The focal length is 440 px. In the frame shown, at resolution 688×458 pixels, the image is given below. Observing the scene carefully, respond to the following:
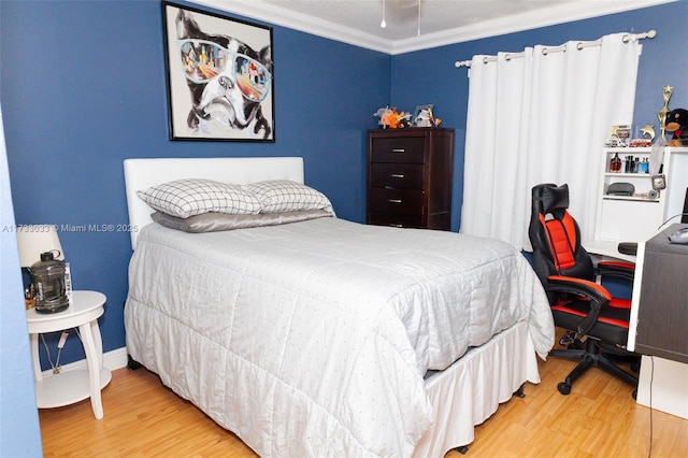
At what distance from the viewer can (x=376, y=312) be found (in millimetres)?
1479

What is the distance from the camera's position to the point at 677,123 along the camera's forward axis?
9.14ft

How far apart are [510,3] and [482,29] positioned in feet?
1.61

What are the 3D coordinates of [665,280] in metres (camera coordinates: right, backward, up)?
(1.14, -1.54, -0.18)

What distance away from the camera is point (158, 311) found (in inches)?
95.2

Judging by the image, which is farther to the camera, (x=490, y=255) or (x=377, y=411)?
(x=490, y=255)

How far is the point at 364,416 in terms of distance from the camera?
4.63 ft

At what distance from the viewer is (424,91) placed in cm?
425

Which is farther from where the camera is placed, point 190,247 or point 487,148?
point 487,148

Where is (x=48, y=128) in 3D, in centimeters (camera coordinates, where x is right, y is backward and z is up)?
(-162, -239, 55)

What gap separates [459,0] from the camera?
3.16 metres

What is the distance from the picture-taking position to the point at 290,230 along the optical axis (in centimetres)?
261

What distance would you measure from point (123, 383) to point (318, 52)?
9.60 ft

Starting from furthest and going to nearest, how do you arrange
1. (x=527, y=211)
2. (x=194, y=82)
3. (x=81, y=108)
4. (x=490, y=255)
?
(x=527, y=211)
(x=194, y=82)
(x=81, y=108)
(x=490, y=255)

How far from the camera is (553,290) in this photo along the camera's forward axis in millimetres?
2523

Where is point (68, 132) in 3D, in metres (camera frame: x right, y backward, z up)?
(-1.56, -2.46, 0.54)

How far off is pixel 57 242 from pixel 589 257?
126 inches

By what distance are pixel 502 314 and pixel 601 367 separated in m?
1.02

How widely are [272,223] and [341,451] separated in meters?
1.57

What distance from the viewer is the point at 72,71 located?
2447 millimetres

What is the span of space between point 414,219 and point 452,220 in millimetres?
507

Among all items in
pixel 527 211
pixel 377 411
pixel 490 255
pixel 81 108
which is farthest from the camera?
pixel 527 211
